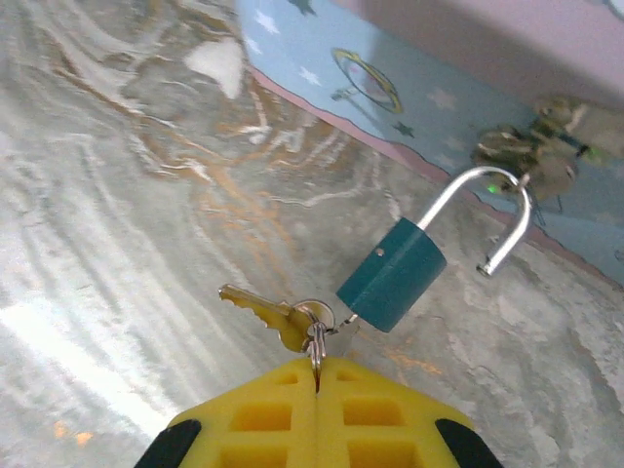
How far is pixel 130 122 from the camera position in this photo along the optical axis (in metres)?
0.126

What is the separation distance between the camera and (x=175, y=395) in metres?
0.118

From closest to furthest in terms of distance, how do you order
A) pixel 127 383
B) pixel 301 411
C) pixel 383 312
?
pixel 301 411 < pixel 383 312 < pixel 127 383

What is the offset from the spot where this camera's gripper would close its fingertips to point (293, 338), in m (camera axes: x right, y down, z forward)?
(-0.007, -0.005, 0.016)

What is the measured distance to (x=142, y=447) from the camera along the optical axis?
0.117 metres

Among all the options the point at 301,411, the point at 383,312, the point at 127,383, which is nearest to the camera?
the point at 301,411

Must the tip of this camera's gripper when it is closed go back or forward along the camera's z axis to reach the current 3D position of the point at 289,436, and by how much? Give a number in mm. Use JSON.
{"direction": "back", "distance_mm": 33}

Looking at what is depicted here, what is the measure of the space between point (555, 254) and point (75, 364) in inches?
6.31

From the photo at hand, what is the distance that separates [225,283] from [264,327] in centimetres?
1.9

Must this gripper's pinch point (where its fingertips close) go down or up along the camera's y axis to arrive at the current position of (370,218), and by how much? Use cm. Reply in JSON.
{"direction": "up", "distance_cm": 4.1}

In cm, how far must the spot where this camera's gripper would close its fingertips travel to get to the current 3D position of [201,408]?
3.3

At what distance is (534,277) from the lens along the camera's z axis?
0.416ft

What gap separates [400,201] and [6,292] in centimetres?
13.0

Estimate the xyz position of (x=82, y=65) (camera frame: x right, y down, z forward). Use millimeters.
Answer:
(-78, -57, 127)

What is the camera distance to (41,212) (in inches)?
4.79

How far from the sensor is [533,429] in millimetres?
122

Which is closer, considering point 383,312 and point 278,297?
point 383,312

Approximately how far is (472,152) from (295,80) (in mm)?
55

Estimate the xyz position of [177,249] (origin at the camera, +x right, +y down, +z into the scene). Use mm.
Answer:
(-44, 5, 123)

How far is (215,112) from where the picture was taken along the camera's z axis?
5.01 inches

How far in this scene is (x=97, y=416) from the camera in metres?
0.117

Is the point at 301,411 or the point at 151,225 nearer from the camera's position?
the point at 301,411

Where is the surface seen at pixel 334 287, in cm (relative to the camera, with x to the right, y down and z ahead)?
(0.7, 1.7, 12.4)

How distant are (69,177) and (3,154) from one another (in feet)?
0.075

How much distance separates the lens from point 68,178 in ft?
0.404

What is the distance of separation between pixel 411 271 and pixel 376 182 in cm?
4.5
